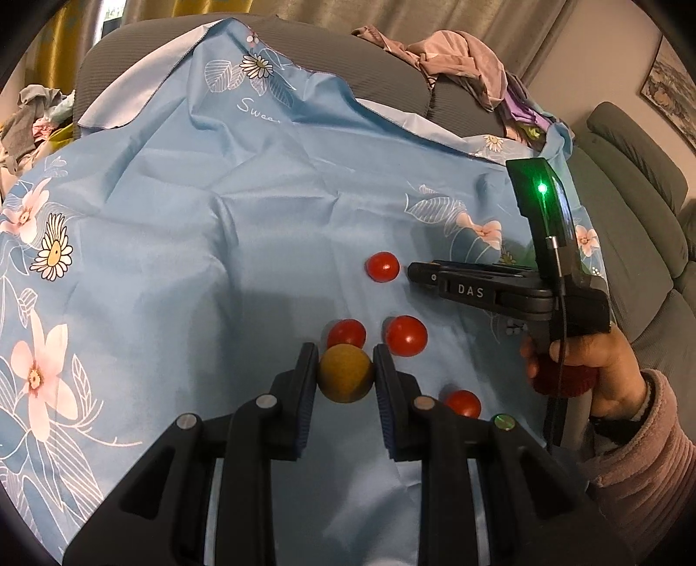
- depth of the blue floral cloth near (195, 243): 15 cm.
- more distant: the yellow-orange fruit near (346, 372) or the grey sofa near (391, 70): The grey sofa.
- point (421, 431) observed depth: 7 cm.
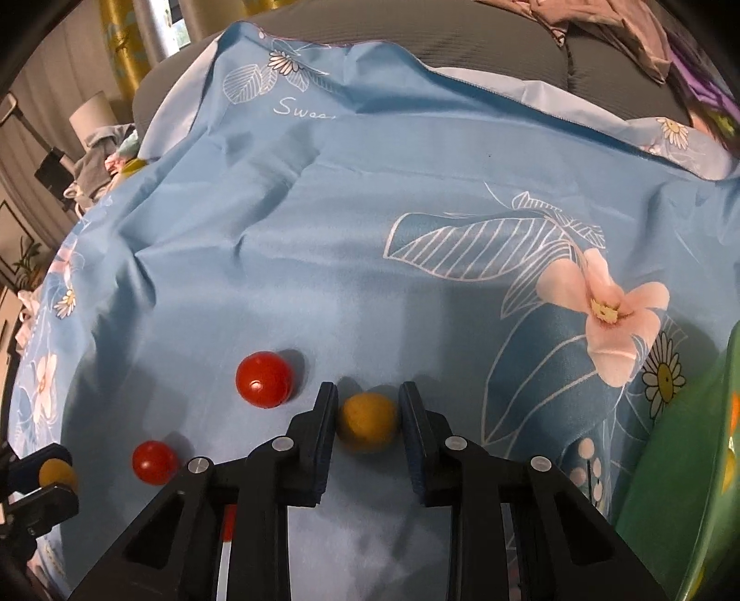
- depth of the red tomato near (264, 379): 12 cm.
- more distant: point (163, 455) or point (311, 144): Point (311, 144).
- point (361, 499) observed depth: 11 cm.
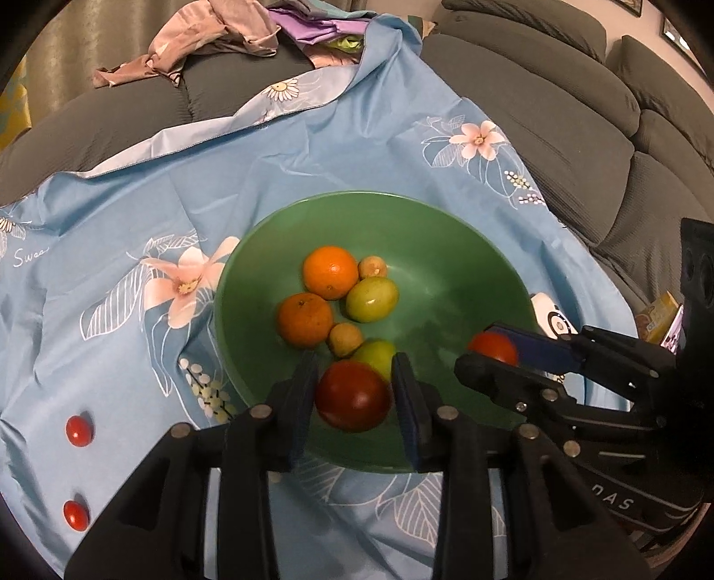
- depth of the green bowl near (357, 194): 22 cm.
- more distant: the cloth near (134, 214) or the large red tomato near (353, 396): The cloth.
- point (481, 321) observed depth: 22 cm.
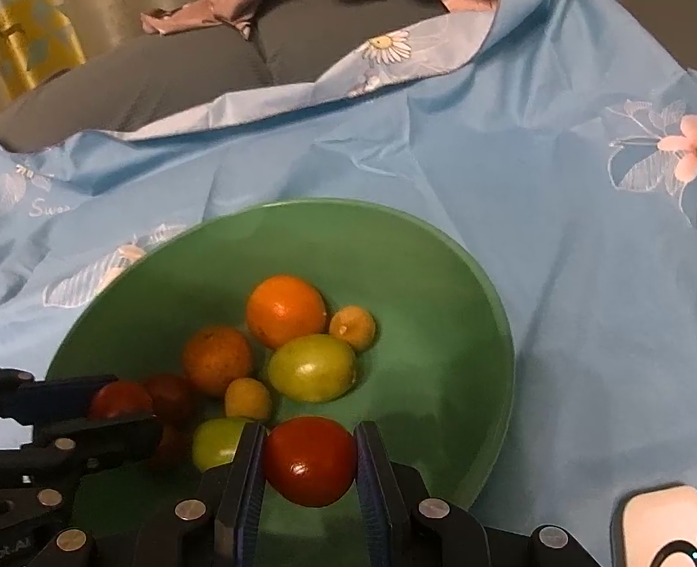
- depth of point (636, 297): 24 cm.
- more distant: the green bowl near (443, 288) or point (355, 218): Point (355, 218).
- point (144, 284) observed depth: 21 cm.
